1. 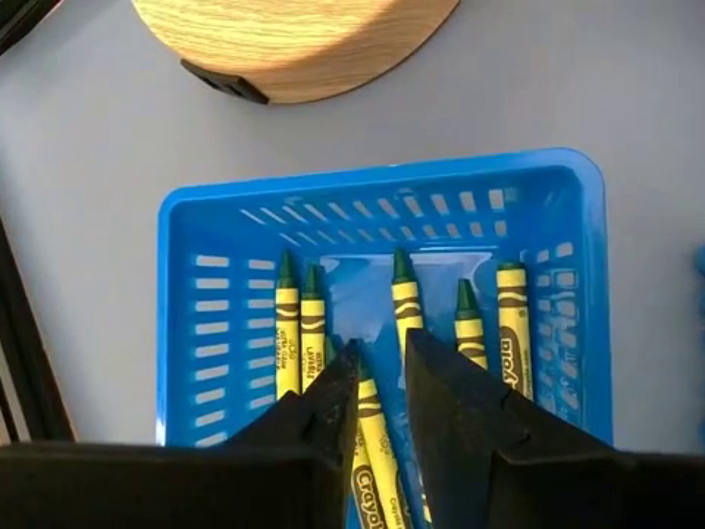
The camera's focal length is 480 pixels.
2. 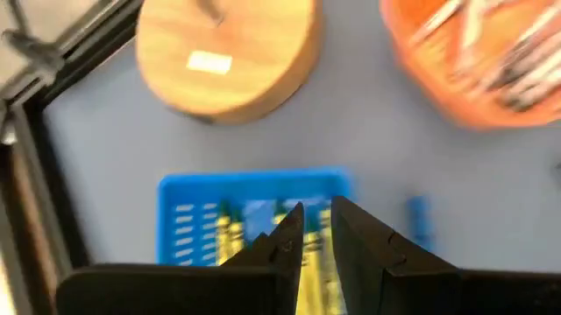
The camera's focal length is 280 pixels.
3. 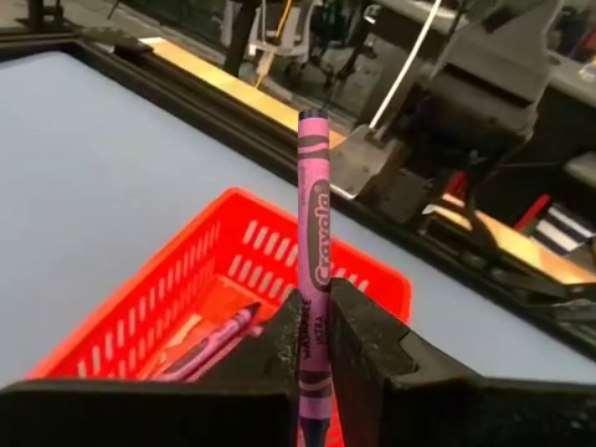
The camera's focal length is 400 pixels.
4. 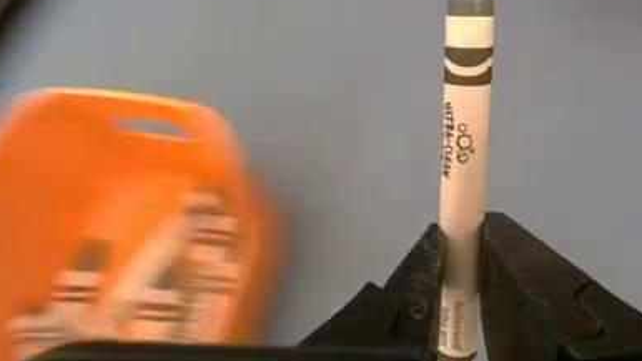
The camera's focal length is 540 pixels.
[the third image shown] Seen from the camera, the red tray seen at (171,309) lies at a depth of 19.4 cm.
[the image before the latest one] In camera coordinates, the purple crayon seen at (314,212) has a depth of 10.4 cm.
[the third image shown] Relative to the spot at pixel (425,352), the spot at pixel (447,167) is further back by 25.1 cm.
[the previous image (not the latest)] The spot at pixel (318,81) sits 326.5 cm from the camera.
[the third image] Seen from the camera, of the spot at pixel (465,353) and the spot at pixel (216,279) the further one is the spot at pixel (465,353).
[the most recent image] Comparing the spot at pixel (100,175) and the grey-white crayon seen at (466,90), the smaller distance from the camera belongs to the grey-white crayon seen at (466,90).
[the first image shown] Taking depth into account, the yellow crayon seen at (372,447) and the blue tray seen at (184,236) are 9.1 cm apart.
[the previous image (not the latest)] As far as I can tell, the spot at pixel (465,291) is 33.5 cm from the camera.
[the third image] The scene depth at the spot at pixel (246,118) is 41.0 cm.
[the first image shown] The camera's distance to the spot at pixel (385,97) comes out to 17.5 cm.
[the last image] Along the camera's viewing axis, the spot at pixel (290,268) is 20.8 cm out.
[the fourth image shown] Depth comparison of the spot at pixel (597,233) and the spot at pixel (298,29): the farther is the spot at pixel (298,29).
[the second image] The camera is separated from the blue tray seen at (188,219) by 18.5 cm.
